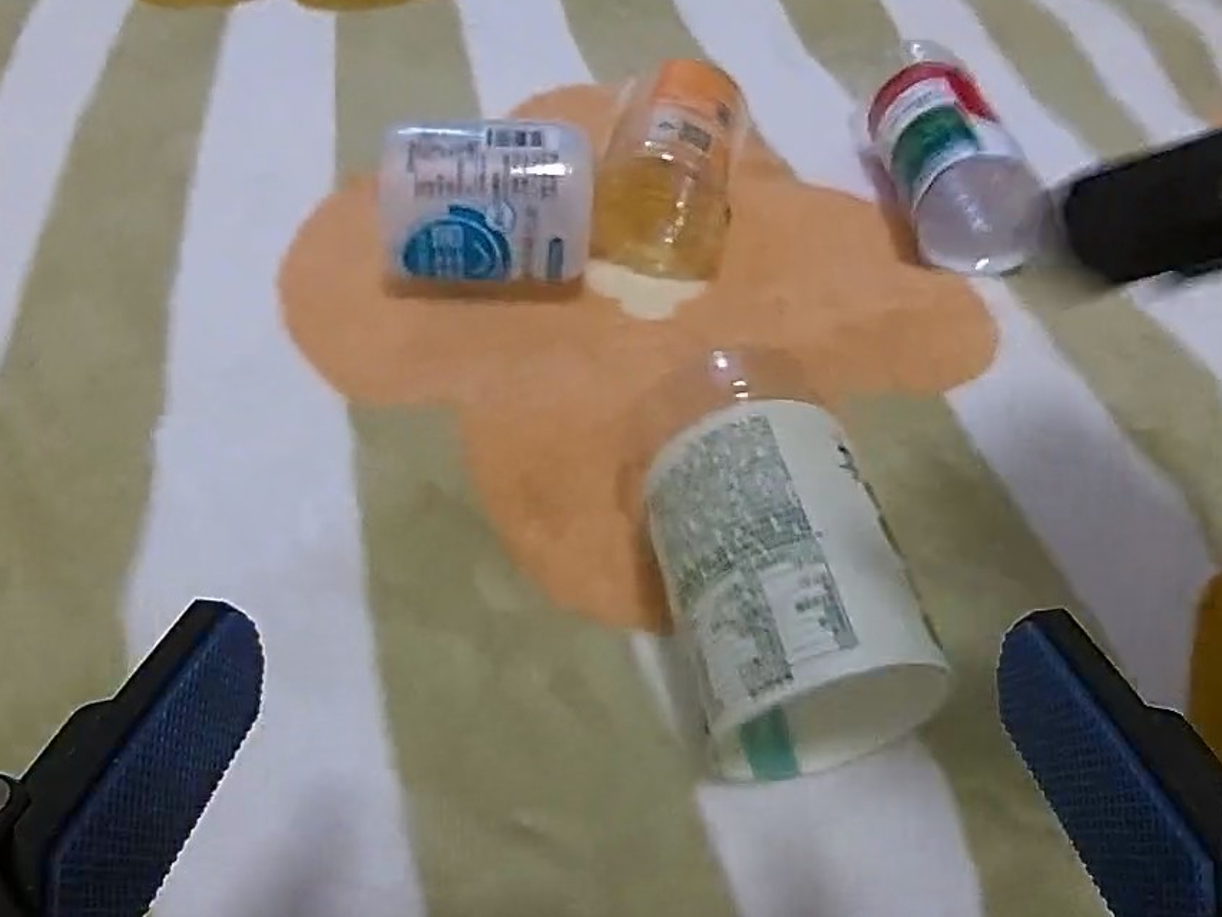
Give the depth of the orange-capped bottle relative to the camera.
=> 32.8 centimeters
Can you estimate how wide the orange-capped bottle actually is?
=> 5.0 centimeters
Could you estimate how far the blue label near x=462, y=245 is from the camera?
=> 31.1 centimeters
